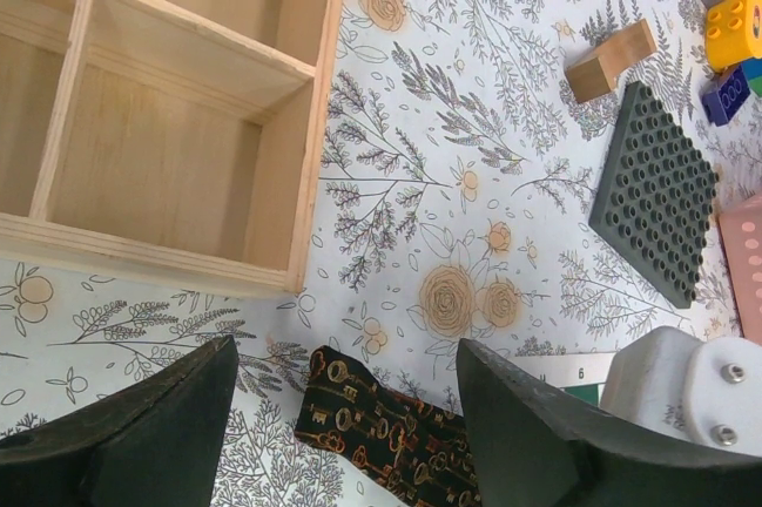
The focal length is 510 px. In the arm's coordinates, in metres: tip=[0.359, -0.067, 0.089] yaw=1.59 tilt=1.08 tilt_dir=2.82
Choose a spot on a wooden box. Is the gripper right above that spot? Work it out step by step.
Wooden box: at (87, 134)
Going straight down, the gripper lands at: (249, 347)
Gap right in the image ≈ -0.066 m
Gap up in the image ≈ 0.079 m
Image right, in the arm's axes = (cos(yaw), sin(yaw)) = (cos(1.59), sin(1.59)) = (-0.019, 1.000)
Image up, in the arm's axes = (-sin(yaw), cos(yaw)) = (-1.000, -0.019)
Move = gap right × image right + gap up × image up = -0.066 × (-0.019, 1.000) + 0.079 × (-1.000, -0.019) = (-0.078, -0.068) m
New position = tip + move = (0.359, -0.067) + (-0.078, -0.068) = (0.281, -0.135) m
Distance to move = √((-0.078)² + (-0.068)²) = 0.103 m
Lined up (within 0.02 m)? 0.103 ≥ 0.02, so no
